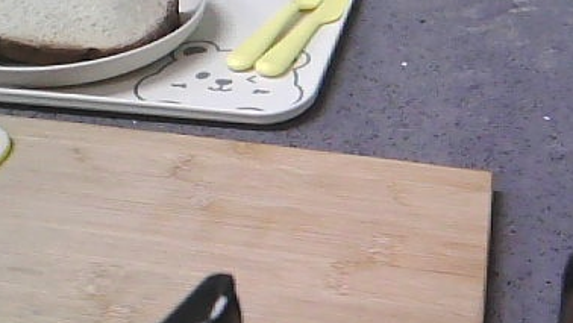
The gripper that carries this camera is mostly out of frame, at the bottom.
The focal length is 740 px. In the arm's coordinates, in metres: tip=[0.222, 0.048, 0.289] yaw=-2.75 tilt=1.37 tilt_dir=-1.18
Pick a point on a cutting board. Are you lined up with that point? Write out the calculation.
Cutting board: pixel (217, 238)
Going straight down, the gripper lands: below the image
Offset right in the image ≈ -0.094 m
Offset up in the image ≈ 0.200 m
Image right, in the arm's axes = (cos(yaw), sin(yaw)) = (cos(-2.75), sin(-2.75)) = (-0.924, -0.382)
Image up, in the arm's axes = (-sin(yaw), cos(yaw)) = (0.382, -0.924)
Move = offset right * image right + offset up * image up = -0.094 * (-0.924, -0.382) + 0.200 * (0.382, -0.924) = (0.163, -0.149) m
Target = tip + move = (0.222, 0.048) + (0.163, -0.149) = (0.385, -0.101) m
Distance to move = sqrt(0.163^2 + (-0.149)^2) = 0.221 m
Lined up (within 0.02 m)? 0.221 >= 0.02, so no
